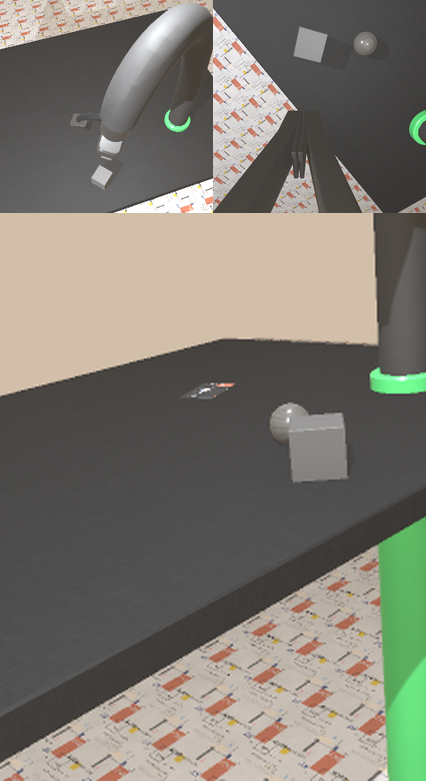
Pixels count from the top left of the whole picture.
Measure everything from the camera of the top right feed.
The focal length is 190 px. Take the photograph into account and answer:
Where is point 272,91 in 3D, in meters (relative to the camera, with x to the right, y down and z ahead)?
(-0.319, -0.104, 1.280)

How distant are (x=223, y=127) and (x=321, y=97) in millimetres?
1159

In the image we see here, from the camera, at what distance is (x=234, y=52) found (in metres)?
1.165

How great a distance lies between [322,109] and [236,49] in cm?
96.5

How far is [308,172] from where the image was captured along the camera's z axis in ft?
5.137

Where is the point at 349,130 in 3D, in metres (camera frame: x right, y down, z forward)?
(0.071, 0.058, 0.454)

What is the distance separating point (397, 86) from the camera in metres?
0.425

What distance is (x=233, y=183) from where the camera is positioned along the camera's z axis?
1522mm

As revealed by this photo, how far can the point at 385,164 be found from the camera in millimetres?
505

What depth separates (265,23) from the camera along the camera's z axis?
0.350 metres

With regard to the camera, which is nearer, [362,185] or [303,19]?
[303,19]

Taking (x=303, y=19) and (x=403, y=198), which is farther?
(x=403, y=198)

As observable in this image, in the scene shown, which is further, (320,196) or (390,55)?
(390,55)

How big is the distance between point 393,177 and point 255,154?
1.168 m

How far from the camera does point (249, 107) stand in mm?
1304

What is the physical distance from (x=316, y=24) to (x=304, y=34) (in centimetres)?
5.8

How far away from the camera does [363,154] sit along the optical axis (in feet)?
1.589
